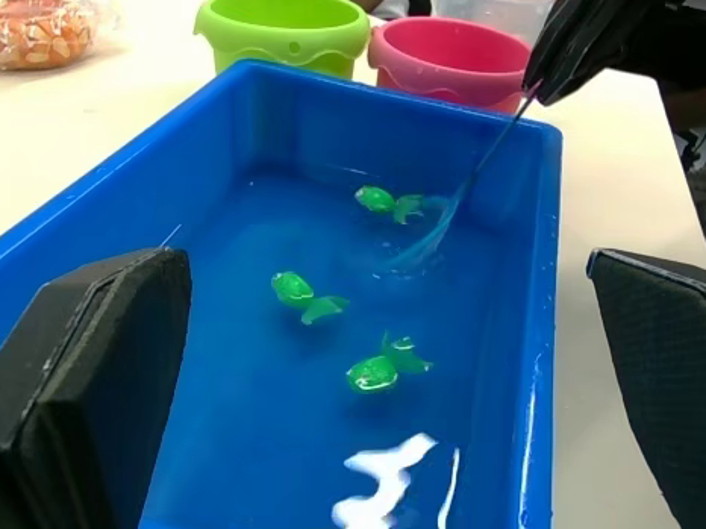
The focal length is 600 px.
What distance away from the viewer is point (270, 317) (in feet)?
0.880

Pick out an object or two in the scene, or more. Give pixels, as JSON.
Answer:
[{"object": "pink bucket", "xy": [449, 62]}]

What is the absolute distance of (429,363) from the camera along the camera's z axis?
253 mm

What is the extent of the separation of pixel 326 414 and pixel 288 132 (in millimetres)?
197

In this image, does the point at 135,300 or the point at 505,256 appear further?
the point at 505,256

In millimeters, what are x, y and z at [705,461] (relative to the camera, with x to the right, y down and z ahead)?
(41, 23, 68)

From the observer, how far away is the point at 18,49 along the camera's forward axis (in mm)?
484

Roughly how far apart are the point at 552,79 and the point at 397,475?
217mm

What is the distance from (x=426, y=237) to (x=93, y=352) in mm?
283

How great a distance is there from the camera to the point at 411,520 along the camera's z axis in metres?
0.199

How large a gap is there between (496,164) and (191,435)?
0.206 meters

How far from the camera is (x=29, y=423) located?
0.177 feet

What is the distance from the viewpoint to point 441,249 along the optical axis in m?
0.327

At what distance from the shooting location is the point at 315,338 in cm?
25.9

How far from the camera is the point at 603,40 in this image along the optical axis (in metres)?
0.275

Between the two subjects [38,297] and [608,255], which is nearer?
[38,297]

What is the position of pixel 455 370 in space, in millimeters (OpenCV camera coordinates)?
(43, 45, 251)

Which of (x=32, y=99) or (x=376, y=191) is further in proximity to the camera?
(x=32, y=99)
